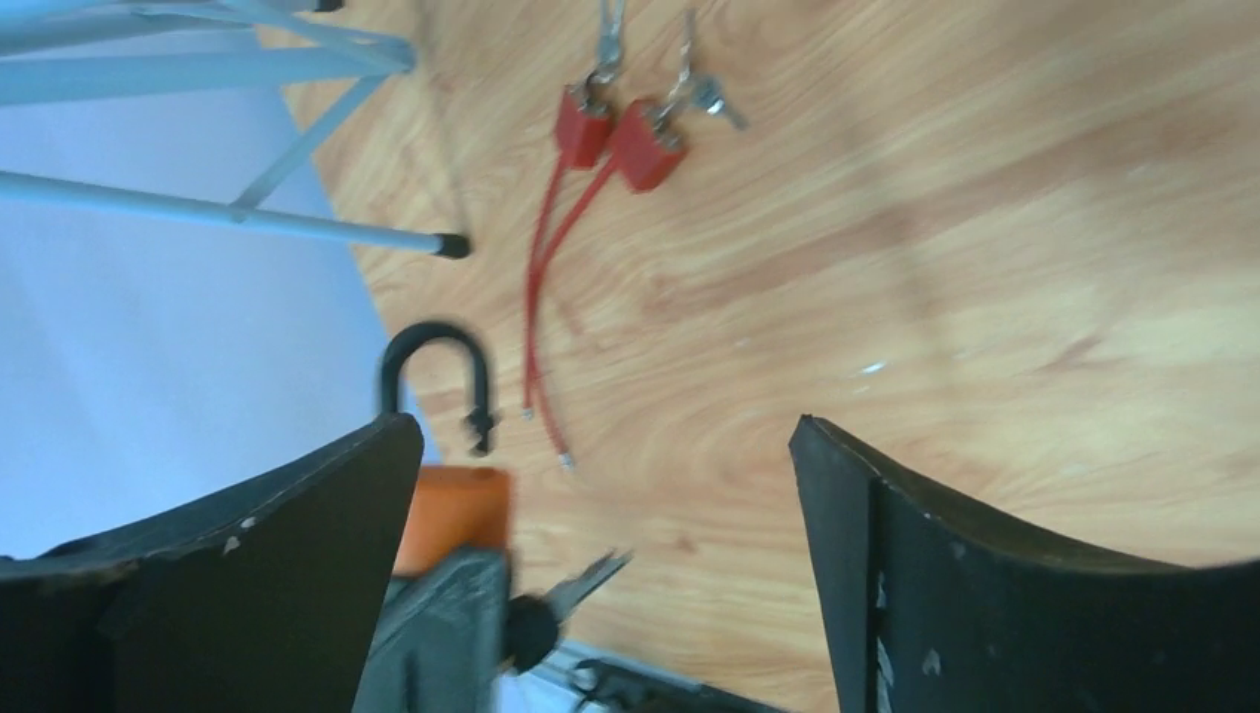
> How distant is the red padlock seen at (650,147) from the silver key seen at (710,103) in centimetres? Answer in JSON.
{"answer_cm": 3.4}
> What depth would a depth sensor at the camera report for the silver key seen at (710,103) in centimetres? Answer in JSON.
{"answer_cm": 28.5}
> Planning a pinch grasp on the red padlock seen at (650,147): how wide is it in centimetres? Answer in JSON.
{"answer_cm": 3.1}
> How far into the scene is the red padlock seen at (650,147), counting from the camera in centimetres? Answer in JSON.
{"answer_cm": 29.7}
